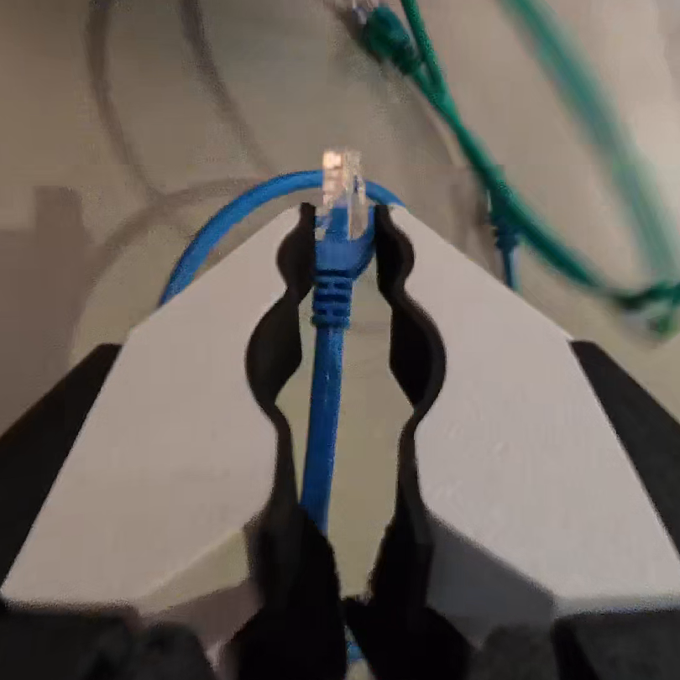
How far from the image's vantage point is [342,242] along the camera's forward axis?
138 mm

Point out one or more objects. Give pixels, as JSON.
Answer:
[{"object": "blue cord", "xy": [325, 403]}, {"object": "green cord", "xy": [529, 16]}]

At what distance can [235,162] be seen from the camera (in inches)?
9.69

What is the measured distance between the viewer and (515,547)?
70 millimetres

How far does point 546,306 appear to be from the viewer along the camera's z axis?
328 millimetres

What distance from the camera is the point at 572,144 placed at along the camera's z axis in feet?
1.17

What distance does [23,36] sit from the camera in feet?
0.69

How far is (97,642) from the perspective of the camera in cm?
6.4

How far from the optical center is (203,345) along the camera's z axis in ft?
0.31
